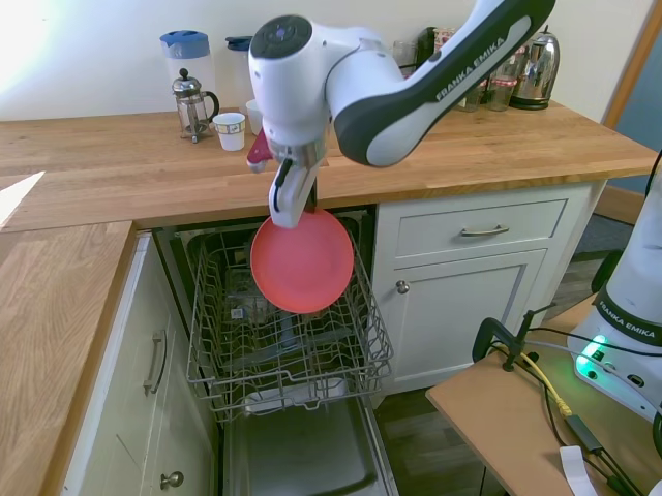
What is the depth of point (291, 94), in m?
0.45
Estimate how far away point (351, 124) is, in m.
0.44
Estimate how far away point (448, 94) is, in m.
0.42
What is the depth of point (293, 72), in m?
0.43
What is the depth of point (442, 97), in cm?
42.1
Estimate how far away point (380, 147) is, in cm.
43.9
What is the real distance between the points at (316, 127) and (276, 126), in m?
0.05
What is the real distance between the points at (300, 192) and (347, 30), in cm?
22.1
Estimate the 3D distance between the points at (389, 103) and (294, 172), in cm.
19.2
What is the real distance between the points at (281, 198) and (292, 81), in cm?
16.6
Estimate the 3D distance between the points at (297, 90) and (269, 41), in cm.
5.6
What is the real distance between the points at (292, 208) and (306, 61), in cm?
20.3
